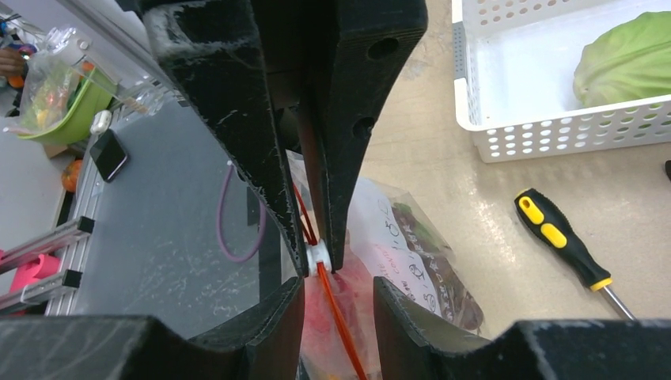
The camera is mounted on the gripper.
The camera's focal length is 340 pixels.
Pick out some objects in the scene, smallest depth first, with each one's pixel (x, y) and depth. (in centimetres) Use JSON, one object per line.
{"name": "clear plastic bag", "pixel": [389, 236], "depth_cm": 20.6}
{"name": "green cabbage", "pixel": [631, 61], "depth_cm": 27.5}
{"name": "black yellow screwdriver", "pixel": [538, 213], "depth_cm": 30.9}
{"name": "white plastic basket", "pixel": [516, 61], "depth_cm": 41.5}
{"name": "pink plastic object", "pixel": [46, 265], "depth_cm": 67.3}
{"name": "black smartphone", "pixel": [108, 156], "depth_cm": 74.8}
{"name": "green plastic basket", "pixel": [91, 99], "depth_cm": 92.8}
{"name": "clear plastic bag", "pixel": [51, 86], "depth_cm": 98.0}

